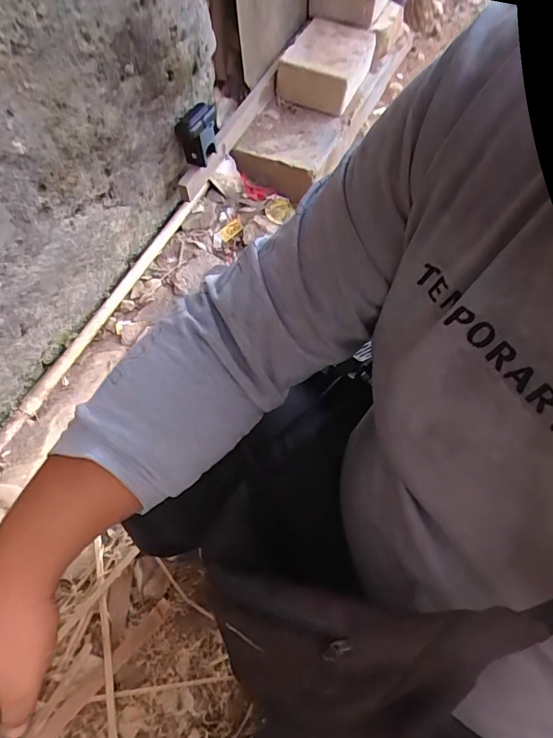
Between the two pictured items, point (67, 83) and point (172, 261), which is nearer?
point (67, 83)

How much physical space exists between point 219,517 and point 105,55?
0.854 m

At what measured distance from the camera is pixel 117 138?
33.74 inches

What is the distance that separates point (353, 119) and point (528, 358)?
4.340ft

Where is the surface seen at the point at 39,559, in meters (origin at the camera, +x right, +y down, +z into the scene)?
(-0.162, 0.131, 0.307)

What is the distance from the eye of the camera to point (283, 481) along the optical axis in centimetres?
39.5

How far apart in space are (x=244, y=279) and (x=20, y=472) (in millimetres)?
656

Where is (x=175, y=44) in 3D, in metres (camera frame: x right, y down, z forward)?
(-0.221, -0.714, 0.985)

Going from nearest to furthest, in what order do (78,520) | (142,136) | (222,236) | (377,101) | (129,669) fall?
1. (78,520)
2. (129,669)
3. (142,136)
4. (222,236)
5. (377,101)

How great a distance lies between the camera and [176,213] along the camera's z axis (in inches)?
43.35

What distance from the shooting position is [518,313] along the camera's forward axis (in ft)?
0.726

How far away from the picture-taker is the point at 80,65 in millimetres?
730

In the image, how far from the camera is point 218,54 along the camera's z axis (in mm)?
1154

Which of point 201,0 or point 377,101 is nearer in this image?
point 201,0

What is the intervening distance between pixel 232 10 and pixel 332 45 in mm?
299

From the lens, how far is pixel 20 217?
701mm

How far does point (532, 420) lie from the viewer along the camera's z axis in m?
0.226

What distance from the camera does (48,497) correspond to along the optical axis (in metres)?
0.308

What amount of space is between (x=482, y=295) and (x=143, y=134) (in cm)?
90.6

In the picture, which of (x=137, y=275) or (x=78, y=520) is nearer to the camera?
(x=78, y=520)

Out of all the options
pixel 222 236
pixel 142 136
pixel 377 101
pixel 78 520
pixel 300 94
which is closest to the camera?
pixel 78 520

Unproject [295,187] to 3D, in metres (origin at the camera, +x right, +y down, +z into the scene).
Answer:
(0.052, -0.490, 1.209)

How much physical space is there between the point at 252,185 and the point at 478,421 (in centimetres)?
107.4
